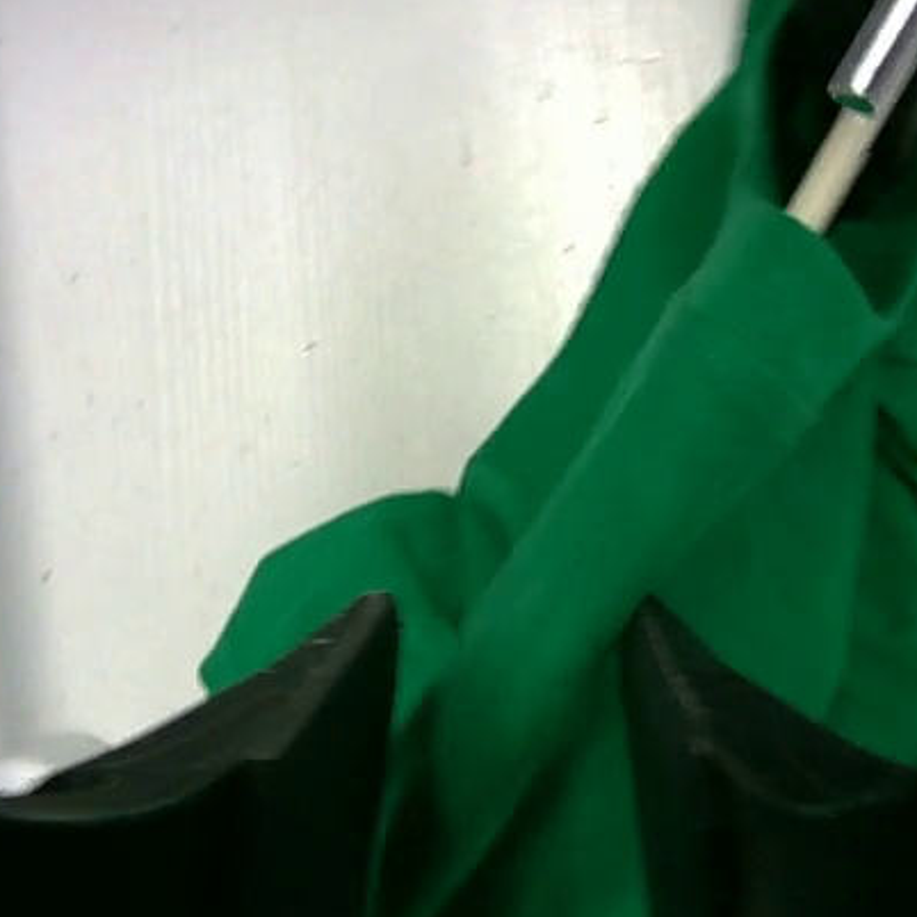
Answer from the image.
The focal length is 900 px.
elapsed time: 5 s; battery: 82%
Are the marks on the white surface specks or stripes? Specks
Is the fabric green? Yes, the fabric is green.
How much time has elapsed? 5 seconds
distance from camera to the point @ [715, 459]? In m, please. 0.148 m
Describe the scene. A piece of green fabric lies bunched and folded over a pale, scuffed surface. A pale rod with a shiny metal tube around it meets the fabric at the upper right. Two dark gripper fingers reach in from the bottom edge.
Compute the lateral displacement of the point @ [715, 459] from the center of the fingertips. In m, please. 0.035 m to the right
